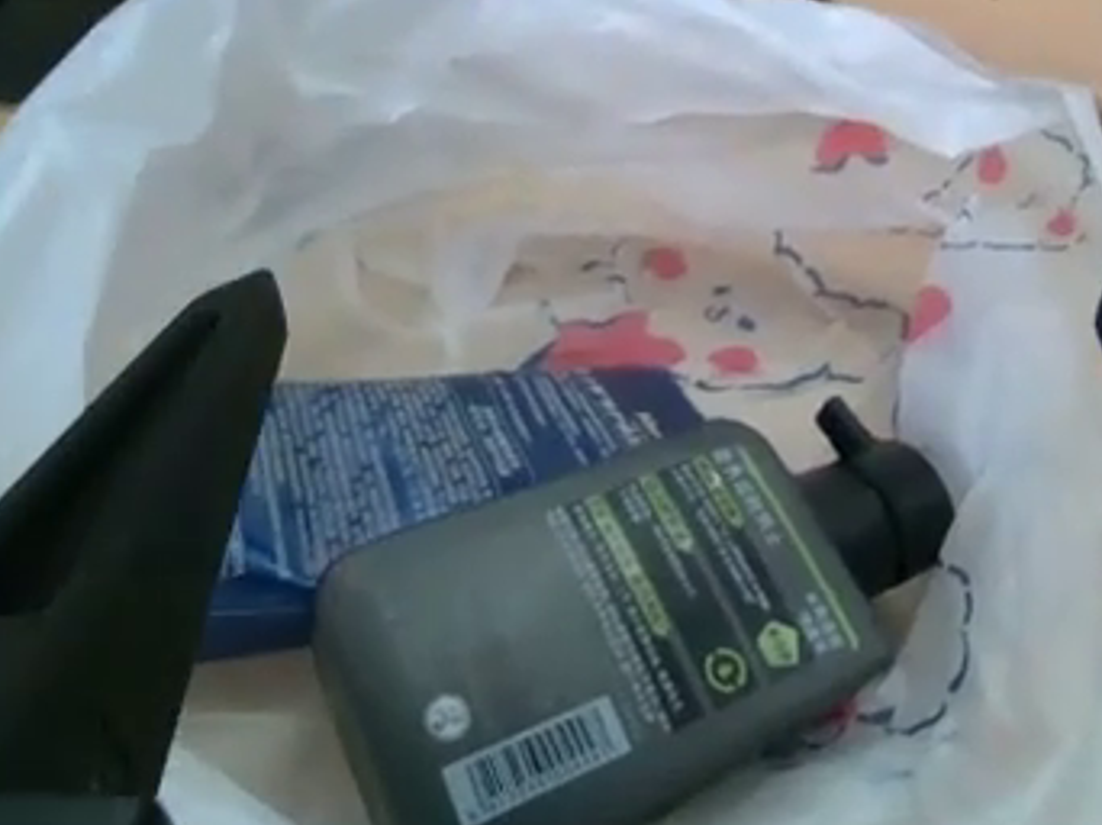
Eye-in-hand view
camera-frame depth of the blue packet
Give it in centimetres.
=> The depth of the blue packet is 25.0 centimetres.
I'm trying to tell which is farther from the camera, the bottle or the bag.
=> Between the bottle and the bag, the object deeper in the scene is the bag.
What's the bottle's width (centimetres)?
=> The bottle is roughly 6.5 centimetres across.
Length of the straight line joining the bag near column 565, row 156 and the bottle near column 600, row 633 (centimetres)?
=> The Euclidean distance from the bag near column 565, row 156 to the bottle near column 600, row 633 measures 21.0 centimetres.
